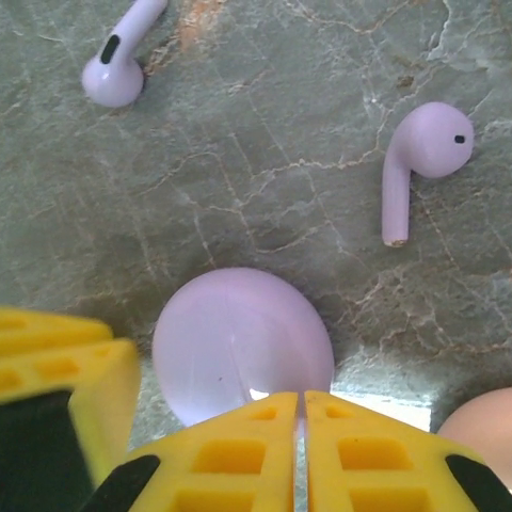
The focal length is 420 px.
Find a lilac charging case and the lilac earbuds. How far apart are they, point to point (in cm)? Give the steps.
Lilac charging case: pixel (242, 336), depth ≈ 10.3 cm
Lilac earbuds: pixel (424, 160), depth ≈ 8.7 cm
Difference across the image ≈ 5.7 cm
Depth difference = 10.3 − 8.7 = 1.6 cm
Straight-line distance = √(difference across the image² + depth difference²) = √(5.7² + 1.6²) = 5.9 cm
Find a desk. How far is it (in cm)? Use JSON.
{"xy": [274, 213], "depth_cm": 11.2}
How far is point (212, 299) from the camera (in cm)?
10.6
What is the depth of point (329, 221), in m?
0.108
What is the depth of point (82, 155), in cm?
12.9
